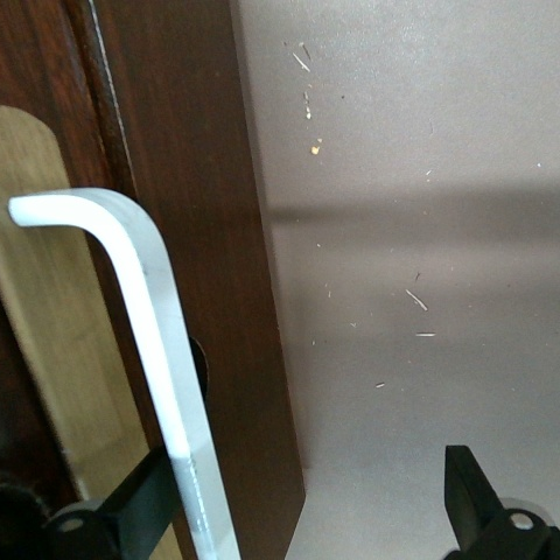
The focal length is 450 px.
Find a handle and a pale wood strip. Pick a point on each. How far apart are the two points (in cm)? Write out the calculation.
Handle: at (149, 338), depth ≈ 11.5 cm
Pale wood strip: at (32, 303), depth ≈ 11.4 cm
Offset in the image plane ≈ 3.1 cm
Depth offset = 11.5 − 11.4 = 0.1 cm
Straight-line distance = √(offset in the image plane² + depth offset²) = √(3.1² + 0.1²) = 3.1 cm
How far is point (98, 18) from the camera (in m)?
0.135
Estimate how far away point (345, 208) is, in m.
0.255
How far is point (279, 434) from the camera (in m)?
0.286
